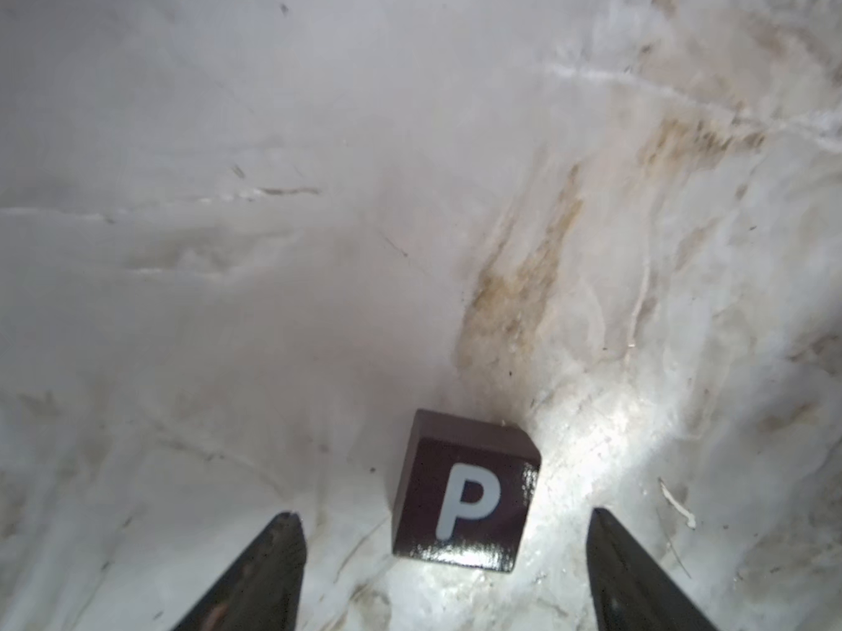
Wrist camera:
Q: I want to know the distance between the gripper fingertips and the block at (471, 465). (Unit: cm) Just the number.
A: 1.4
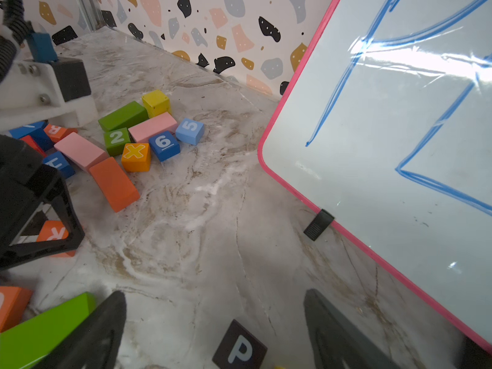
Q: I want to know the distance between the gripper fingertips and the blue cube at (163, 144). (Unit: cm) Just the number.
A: 20.3
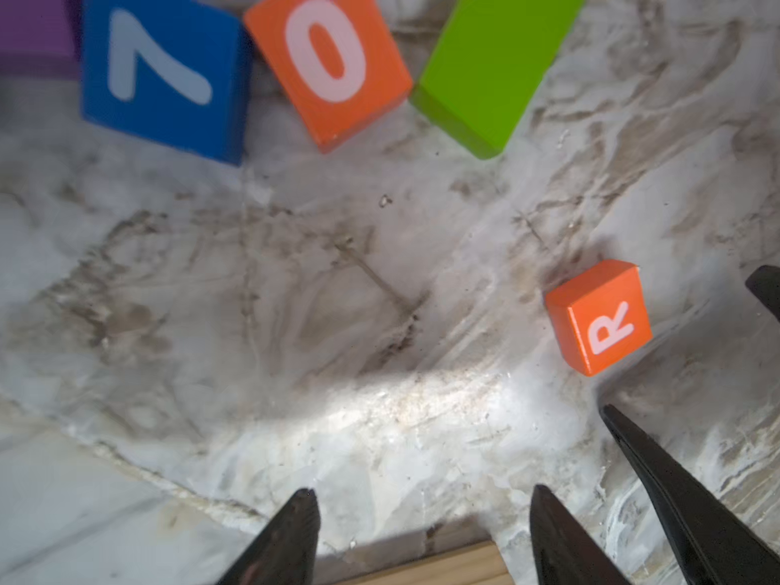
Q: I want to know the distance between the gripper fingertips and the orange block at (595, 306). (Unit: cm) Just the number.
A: 8.3
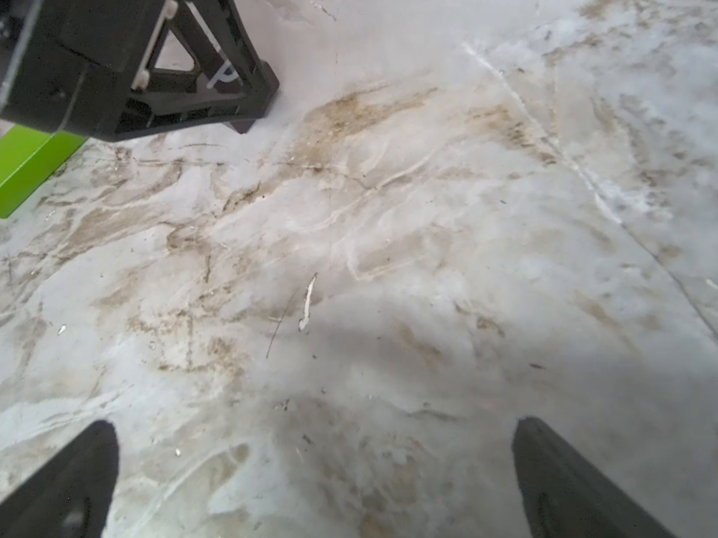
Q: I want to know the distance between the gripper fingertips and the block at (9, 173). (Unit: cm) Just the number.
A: 19.8
